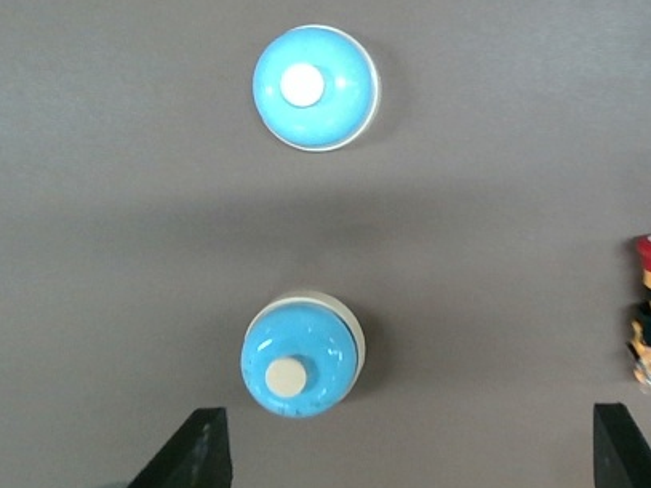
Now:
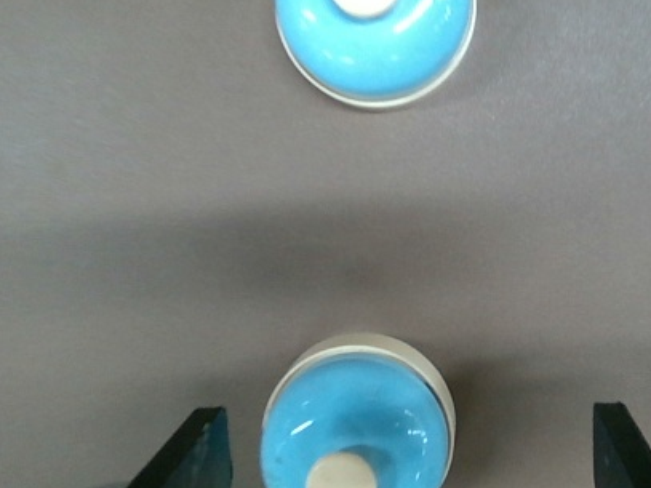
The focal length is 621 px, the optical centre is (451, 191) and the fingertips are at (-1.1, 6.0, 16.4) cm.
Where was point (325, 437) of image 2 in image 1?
[278, 349]
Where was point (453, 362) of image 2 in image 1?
[365, 312]
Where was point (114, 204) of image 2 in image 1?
[150, 203]
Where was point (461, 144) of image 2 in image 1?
[370, 174]
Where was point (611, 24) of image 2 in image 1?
[467, 101]
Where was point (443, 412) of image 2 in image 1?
[354, 342]
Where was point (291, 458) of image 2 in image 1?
[258, 361]
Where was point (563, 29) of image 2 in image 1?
[436, 102]
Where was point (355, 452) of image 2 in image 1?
[295, 358]
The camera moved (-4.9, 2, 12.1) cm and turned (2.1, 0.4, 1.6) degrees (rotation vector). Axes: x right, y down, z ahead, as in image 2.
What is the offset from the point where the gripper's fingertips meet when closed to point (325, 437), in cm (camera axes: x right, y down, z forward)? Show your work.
In image 1: (278, 349)
Lens distortion: small
With the camera's turn undone = (278, 349) rotated by (-2.1, -0.4, -1.6) degrees = (276, 379)
Parallax in y = 379 − 437 = -58 px
Pixels from centre = 379 − 191 = 188 px
Depth = (focal length × move down − pixels from centre × move ahead) ÷ parallax = (621 × 2 − 188 × 12.1) ÷ (-58) = (1242 − 2274.8) ÷ (-58) = -1032.8 ÷ (-58) = 17.8 cm
Right of the camera = (x − centre x) × depth ÷ focal length = (325 − 451) × 17.8 ÷ 621 = -3.6 cm
Down from the camera = (y − centre y) × depth ÷ focal length = (437 − 191) × 17.8 ÷ 621 = 7.1 cm
From the fingertips = (right, down, depth) − fingertips = (-3.6, 7.1, 17.8) − (-1.1, 6.0, 16.4) = (-2.5, 1.1, 1.4) cm
Between the fingers? maybe
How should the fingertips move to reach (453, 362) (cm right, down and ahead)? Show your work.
In image 1: (365, 312)
Lens distortion: small
With the camera's turn undone = (365, 312) rotated by (-2.1, -0.4, -1.6) degrees = (364, 338)
Parallax in x = 364 − 453 = -89 px
Pixels from centre = 364 − 451 = -87 px
Depth = (focal length × move right − pixels from centre × move ahead) ÷ parallax = (621 × (-4.9) − (-87) × 12.1) ÷ (-89) = (-3042.9 − (-1052.7)) ÷ (-89) = -1990.2 ÷ (-89) = 22.4 cm
Right of the camera = (x − centre x) × depth ÷ focal length = (453 − 451) × 22.4 ÷ 621 = 0.1 cm
Down from the camera = (y − centre y) × depth ÷ focal length = (362 − 191) × 22.4 ÷ 621 = 6.2 cm
From the fingertips = (right, down, depth) − fingertips = (0.1, 6.2, 22.4) − (-1.1, 6.0, 16.4) = (1.2, 0.2, 6.0) cm
Between the fingers? no
